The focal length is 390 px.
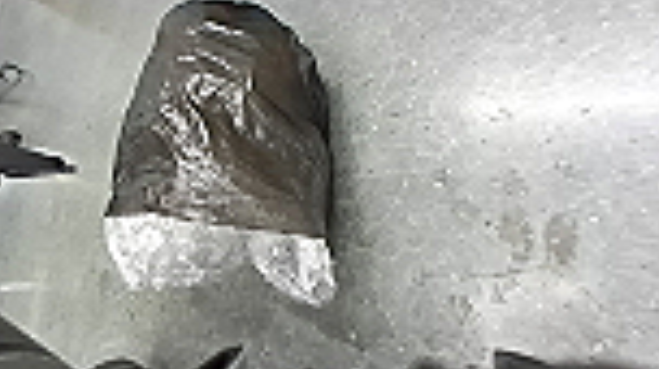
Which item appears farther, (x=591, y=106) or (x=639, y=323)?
(x=591, y=106)

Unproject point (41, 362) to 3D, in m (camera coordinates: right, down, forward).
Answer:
(-0.211, 0.131, 0.281)

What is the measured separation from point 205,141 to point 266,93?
0.280 feet

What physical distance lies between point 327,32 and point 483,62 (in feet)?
0.81

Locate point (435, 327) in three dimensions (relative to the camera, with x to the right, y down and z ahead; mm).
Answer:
(112, 152, 421)

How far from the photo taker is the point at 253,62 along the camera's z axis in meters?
0.42

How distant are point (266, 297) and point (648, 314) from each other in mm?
421

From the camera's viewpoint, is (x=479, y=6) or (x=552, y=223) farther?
(x=479, y=6)

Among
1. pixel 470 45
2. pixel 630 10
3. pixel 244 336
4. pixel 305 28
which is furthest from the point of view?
pixel 305 28

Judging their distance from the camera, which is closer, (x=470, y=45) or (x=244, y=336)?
(x=470, y=45)

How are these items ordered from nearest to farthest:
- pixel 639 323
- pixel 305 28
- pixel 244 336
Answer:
pixel 639 323 < pixel 244 336 < pixel 305 28

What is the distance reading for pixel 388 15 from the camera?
1.767ft

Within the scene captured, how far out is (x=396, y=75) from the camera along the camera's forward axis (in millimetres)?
511

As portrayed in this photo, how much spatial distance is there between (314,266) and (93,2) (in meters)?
1.28

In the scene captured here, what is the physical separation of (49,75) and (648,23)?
158.1 cm

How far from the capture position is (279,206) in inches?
15.55

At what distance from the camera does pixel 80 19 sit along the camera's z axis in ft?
4.08

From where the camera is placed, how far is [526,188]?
400 millimetres

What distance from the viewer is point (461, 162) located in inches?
17.39

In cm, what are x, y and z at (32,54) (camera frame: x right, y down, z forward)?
(-115.5, -50.7, 147.3)

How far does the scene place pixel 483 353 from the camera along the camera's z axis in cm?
39.2

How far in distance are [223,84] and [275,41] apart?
0.282 feet

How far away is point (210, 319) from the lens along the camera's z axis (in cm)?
61.3
